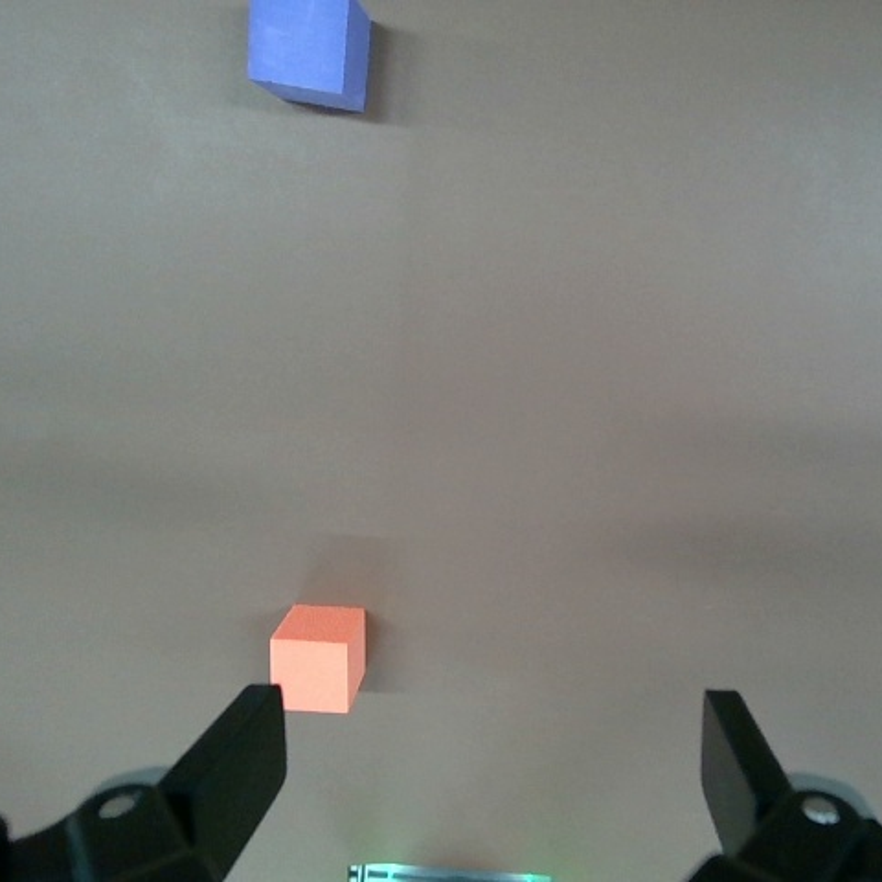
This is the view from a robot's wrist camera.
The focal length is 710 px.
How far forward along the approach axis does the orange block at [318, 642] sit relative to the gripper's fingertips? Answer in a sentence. In the pointing direction, the distance still to close between the jaws and the orange block at [318, 642] is 37.5 cm.
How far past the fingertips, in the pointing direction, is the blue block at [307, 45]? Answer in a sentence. The along-axis distance from the fingertips to the blue block at [307, 45] works out to 31.1 cm.
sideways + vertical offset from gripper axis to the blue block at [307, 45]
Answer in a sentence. The sideways and vertical offset from the gripper's axis to the blue block at [307, 45] is 13.5 cm left and 27.5 cm up.
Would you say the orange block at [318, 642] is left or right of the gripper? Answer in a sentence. In this image, the orange block at [318, 642] sits on the gripper's left.
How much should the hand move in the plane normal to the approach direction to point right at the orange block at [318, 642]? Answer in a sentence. In the end effector's frame, pointing the fingers straight at the orange block at [318, 642] calls for a shift of 16.3 cm left and 13.9 cm down.
